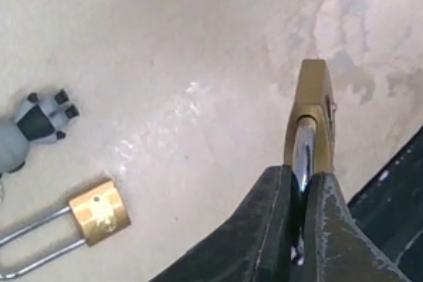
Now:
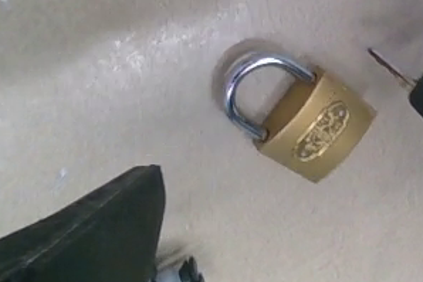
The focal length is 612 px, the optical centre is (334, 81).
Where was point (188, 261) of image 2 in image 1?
[60, 91]
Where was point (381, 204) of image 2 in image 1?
[205, 57]
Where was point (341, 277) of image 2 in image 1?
[193, 118]
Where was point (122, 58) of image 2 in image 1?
out of view
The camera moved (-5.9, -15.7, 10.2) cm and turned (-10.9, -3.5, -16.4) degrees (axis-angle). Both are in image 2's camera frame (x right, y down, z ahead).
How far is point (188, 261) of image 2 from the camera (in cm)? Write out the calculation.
Match in image 1: (60, 91)
Lens distortion: small
With the camera's turn undone = (60, 91) rotated by (10.9, 3.5, 16.4) degrees = (122, -97)
Disparity in y = -97 - 261 = -358 px
Pixels from centre = -97 - 81 = -178 px
Depth = (focal length * move down - pixels from centre * move ahead) / disparity = (612 * (-15.7) - (-178) * 10.2) / (-358) = (-9608.4 - (-1815.6)) / (-358) = -7792.8 / (-358) = 21.8 cm
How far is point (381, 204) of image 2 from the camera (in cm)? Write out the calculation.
Match in image 1: (205, 57)
Lens distortion: small
With the camera's turn undone = (205, 57) rotated by (10.9, 3.5, 16.4) degrees = (269, -91)
Disparity in y = -91 - 204 = -295 px
Pixels from centre = -91 - 81 = -172 px
Depth = (focal length * move down - pixels from centre * move ahead) / disparity = (612 * (-15.7) - (-172) * 10.2) / (-295) = (-9608.4 - (-1754.4)) / (-295) = -7854 / (-295) = 26.6 cm
